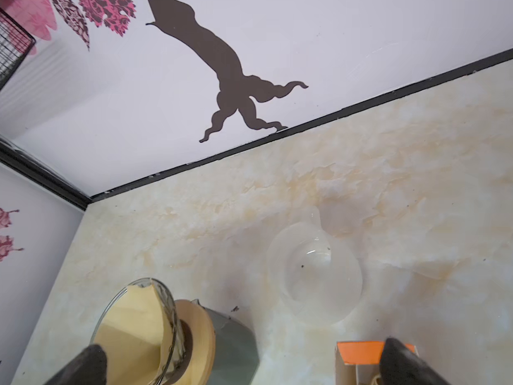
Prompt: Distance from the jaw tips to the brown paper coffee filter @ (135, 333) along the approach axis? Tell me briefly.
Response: Looks like 0.141 m.

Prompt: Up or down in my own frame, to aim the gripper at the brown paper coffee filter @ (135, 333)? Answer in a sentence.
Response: It's down.

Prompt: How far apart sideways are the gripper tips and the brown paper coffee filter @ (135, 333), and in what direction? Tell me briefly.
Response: Probably 0.109 m left.

